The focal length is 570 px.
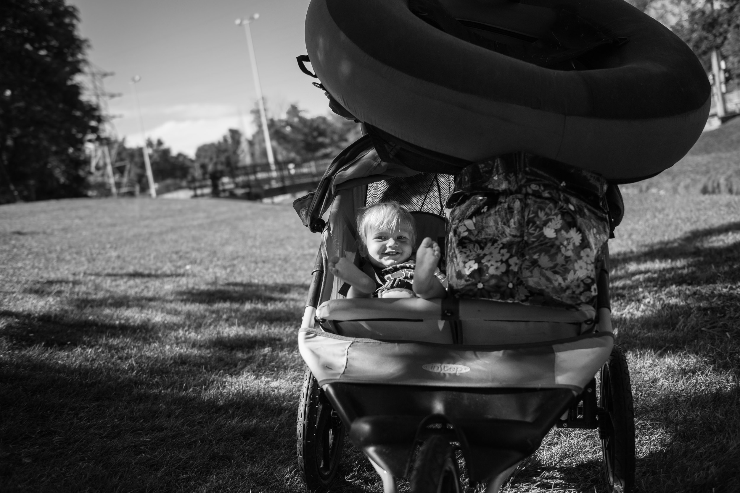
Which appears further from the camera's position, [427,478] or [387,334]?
[387,334]

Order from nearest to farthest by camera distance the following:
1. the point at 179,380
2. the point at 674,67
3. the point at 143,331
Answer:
the point at 674,67, the point at 179,380, the point at 143,331

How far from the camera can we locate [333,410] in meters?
2.43

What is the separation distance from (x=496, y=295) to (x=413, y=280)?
21.2 inches

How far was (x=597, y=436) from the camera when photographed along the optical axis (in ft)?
9.00

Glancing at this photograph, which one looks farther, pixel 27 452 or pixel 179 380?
pixel 179 380

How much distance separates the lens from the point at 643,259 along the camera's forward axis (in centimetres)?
578

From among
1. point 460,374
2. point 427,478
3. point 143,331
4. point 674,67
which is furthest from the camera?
point 143,331

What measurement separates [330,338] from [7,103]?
1854 cm

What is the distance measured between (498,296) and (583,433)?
119 cm

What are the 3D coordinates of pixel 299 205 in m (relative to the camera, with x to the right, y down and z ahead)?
(-0.37, -0.22, 2.96)

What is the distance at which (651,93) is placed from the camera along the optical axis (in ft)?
6.69

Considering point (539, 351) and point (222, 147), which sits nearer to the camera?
point (539, 351)

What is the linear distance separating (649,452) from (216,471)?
1.92m

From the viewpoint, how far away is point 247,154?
58281 mm

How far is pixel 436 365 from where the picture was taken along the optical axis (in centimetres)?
192

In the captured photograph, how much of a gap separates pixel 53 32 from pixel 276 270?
15.0 metres

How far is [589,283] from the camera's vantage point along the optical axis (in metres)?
1.98

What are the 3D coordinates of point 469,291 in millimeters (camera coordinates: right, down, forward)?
(364, 163, 2059)

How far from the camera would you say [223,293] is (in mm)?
5738

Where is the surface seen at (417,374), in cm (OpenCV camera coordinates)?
(16, 43, 190)

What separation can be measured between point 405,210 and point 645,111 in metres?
1.26

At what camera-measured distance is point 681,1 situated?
1066cm
